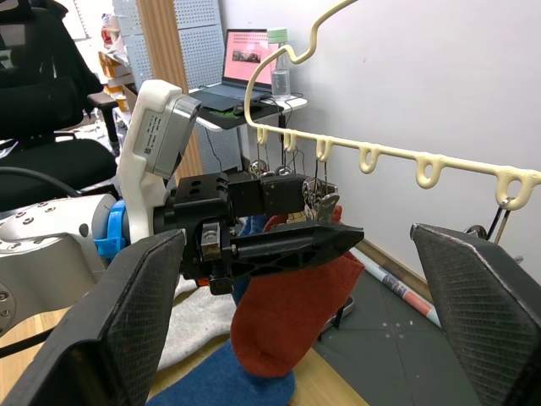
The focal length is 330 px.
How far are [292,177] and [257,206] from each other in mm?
31

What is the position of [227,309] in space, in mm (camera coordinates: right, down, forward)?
(-52, 128, 404)

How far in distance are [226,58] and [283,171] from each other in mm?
1435

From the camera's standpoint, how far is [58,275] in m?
0.179

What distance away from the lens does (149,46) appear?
459mm

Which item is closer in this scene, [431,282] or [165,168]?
[431,282]

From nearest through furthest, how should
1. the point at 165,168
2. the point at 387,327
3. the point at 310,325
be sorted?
the point at 165,168
the point at 310,325
the point at 387,327

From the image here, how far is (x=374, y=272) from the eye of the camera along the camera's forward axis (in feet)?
4.241

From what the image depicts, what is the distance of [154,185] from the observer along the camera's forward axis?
0.585 feet

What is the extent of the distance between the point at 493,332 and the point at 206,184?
16.3cm

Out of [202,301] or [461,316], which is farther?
[202,301]

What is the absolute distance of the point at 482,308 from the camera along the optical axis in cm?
7.3

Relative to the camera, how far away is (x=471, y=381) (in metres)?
0.077

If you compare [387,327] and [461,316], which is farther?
[387,327]

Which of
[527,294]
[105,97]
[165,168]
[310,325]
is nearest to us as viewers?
[527,294]

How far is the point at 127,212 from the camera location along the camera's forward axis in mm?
175

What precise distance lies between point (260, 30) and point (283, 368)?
52.40 inches

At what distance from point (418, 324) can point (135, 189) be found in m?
1.179

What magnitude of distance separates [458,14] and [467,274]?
95.6 centimetres

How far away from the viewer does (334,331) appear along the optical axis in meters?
1.107

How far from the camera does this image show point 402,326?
43.96 inches

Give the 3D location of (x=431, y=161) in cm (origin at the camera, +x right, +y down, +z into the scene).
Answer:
(7.2, -1.9, 14.8)

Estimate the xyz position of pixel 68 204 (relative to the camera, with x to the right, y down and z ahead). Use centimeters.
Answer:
(-11.7, 0.0, 19.1)
